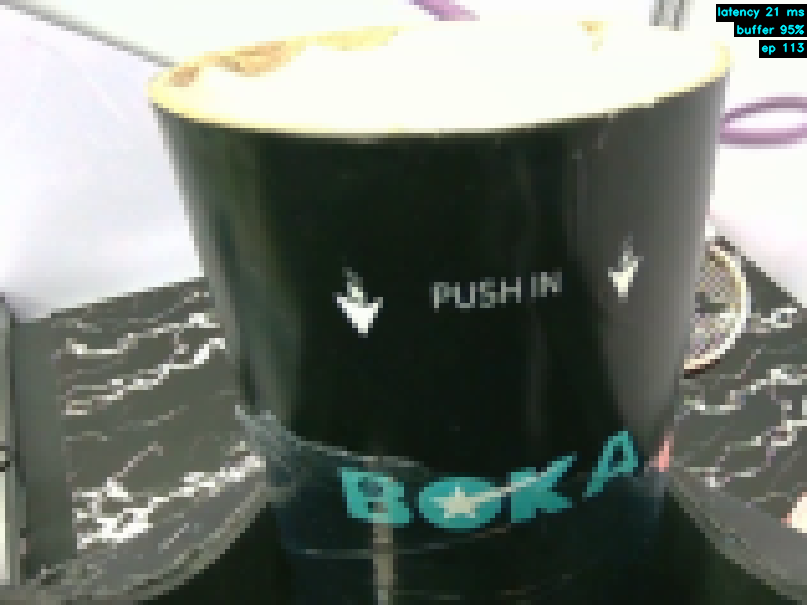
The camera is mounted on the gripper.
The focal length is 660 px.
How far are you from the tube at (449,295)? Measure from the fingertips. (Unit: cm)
9.3 cm
